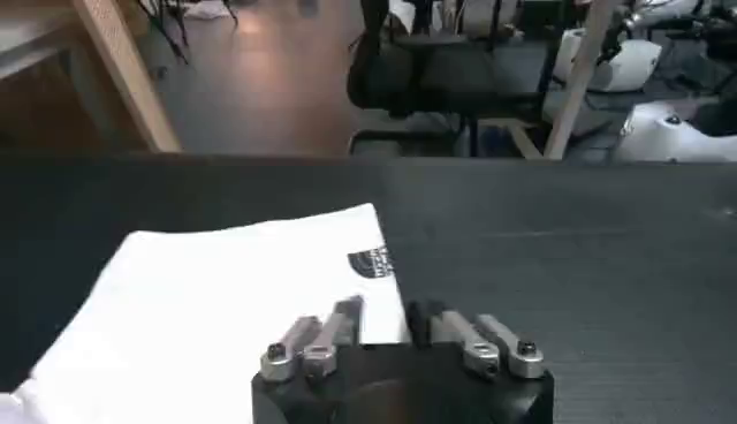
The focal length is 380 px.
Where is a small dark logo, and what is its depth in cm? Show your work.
Location: (369, 264)
Edges: (352, 268), (389, 260)
Span in the image = √((389 − 352)² + (268 − 260)²) = 38 px
Real span ≈ 2.4 cm
Depth = focal length × real span ÷ span in the image = 380 × 2.4 ÷ 38 = 24.0 cm
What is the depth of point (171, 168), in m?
0.32
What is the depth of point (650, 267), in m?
0.24
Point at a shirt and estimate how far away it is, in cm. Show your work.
Location: (220, 305)
Edges: (52, 344), (401, 302)
Span in the image = √((401 − 52)² + (344 − 302)²) = 352 px
Real span ≈ 19.2 cm
Depth = focal length × real span ÷ span in the image = 380 × 19.2 ÷ 352 = 20.7 cm
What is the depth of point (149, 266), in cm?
24.0
